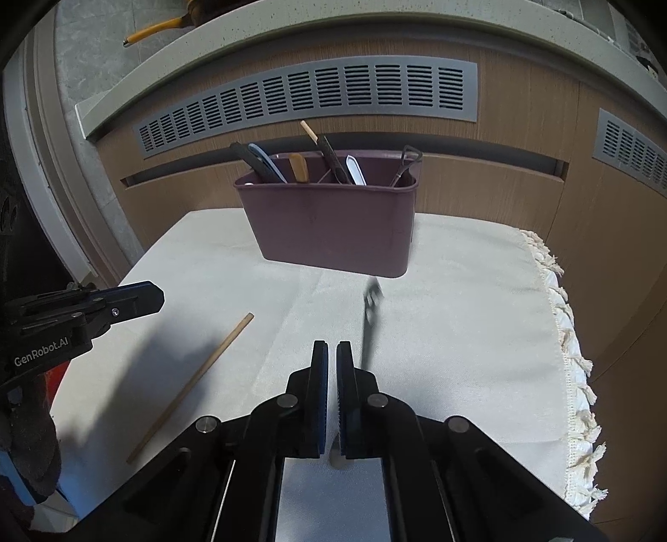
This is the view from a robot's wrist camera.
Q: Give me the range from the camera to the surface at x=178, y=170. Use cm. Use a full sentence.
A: Seen from the camera, the surface at x=178, y=170 lies at a depth of 42.5 centimetres.
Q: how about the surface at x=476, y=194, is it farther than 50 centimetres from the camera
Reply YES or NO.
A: NO
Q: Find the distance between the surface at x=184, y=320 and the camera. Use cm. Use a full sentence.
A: Along the camera's viewing axis, the surface at x=184, y=320 is 26.0 centimetres out.
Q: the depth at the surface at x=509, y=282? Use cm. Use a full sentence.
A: In camera coordinates, the surface at x=509, y=282 has a depth of 24.3 centimetres.
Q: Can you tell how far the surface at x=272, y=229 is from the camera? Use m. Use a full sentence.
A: The camera is separated from the surface at x=272, y=229 by 0.281 metres.
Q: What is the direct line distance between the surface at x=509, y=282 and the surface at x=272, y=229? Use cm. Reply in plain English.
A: Straight-line distance, the surface at x=509, y=282 to the surface at x=272, y=229: 27.1 centimetres.
